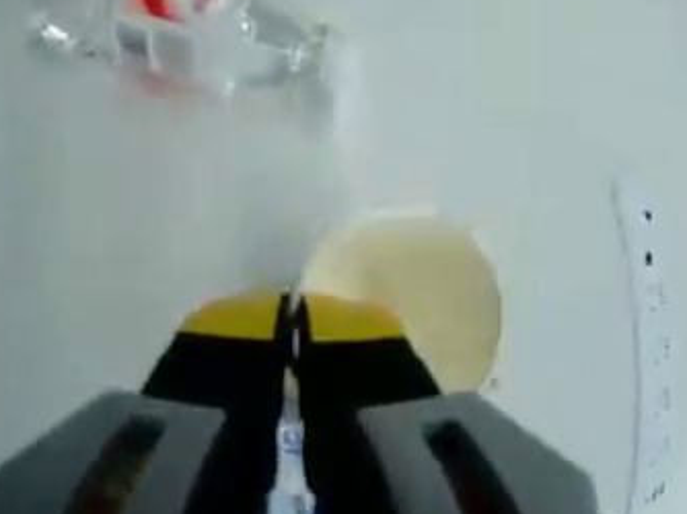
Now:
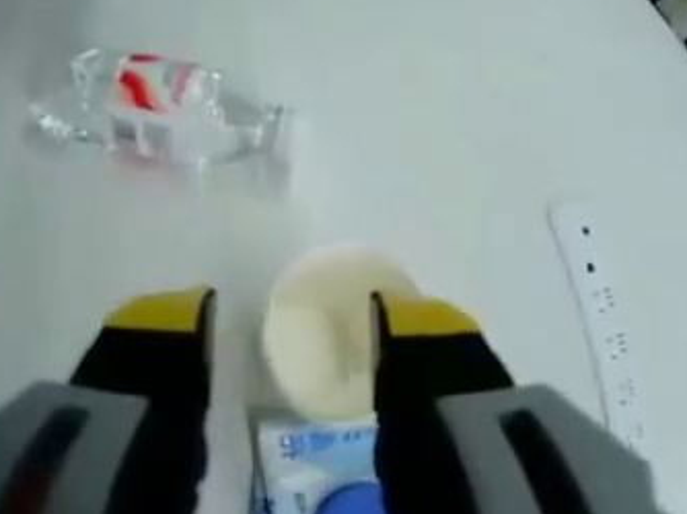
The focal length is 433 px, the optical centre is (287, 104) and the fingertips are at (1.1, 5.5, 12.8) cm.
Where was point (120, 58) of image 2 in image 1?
out of view
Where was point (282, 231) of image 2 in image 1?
[323, 175]
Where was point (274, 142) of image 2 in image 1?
[318, 68]
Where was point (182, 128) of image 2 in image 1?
[205, 43]
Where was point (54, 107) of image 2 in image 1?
[59, 17]
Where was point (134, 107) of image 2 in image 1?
[150, 16]
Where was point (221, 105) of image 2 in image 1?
[253, 18]
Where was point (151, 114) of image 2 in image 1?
[170, 24]
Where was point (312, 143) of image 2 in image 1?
[361, 73]
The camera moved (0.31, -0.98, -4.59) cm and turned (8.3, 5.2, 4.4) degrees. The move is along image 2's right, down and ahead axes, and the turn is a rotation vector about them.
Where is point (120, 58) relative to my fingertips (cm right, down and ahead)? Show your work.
In image 1: out of view, so can't triangulate
Estimated depth ~ 24.0 cm
Right of the camera ~ -9.8 cm
Down from the camera ~ -2.7 cm
Offset = (right, down, depth) - fingertips = (-9.8, -2.7, 24.0) - (1.1, 5.5, 12.8) = (-10.9, -8.2, 11.2) cm
Would the fingertips close on that exact spot? no
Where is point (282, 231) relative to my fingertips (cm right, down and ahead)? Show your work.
In image 1: (323, 175)
Lens distortion: too large to triangulate
Estimated depth ~ 25.2 cm
Right of the camera ~ -0.3 cm
Down from the camera ~ 7.6 cm
Offset = (right, down, depth) - fingertips = (-0.3, 7.6, 25.2) - (1.1, 5.5, 12.8) = (-1.4, 2.1, 12.4) cm
Would the fingertips close on that exact spot? no
